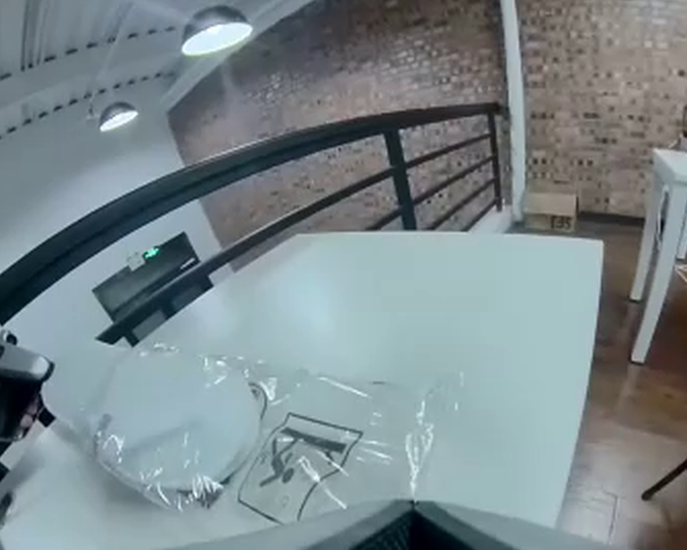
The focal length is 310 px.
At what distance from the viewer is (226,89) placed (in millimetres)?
3948

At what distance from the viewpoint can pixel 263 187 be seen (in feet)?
14.496

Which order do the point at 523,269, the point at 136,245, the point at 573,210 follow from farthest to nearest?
the point at 136,245 > the point at 573,210 > the point at 523,269

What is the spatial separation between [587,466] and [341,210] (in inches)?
137.21

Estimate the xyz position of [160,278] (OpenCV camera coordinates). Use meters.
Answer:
(-3.070, -0.046, 5.144)

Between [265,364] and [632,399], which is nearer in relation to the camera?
[265,364]

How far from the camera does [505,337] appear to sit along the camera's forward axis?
0.755ft

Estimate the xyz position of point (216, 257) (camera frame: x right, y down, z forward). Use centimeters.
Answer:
(-32.4, -5.1, 81.0)

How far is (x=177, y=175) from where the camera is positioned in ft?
2.291

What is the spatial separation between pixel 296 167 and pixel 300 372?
389.8cm

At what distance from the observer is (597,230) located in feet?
6.028

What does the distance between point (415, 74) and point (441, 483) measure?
10.031ft

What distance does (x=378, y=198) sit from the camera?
3.352 meters

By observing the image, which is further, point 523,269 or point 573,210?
point 573,210

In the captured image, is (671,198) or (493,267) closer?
(493,267)

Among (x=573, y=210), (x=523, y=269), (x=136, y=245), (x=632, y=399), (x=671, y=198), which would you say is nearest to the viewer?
(x=523, y=269)

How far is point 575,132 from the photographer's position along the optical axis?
1876 mm

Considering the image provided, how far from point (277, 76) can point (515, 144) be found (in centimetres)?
266.9

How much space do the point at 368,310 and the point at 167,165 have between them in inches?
227.82

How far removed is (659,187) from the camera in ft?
2.868

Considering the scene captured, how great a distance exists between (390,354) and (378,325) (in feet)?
0.164

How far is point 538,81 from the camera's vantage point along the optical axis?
1910 millimetres

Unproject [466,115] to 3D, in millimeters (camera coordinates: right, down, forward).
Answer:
(709, -1021, 1796)
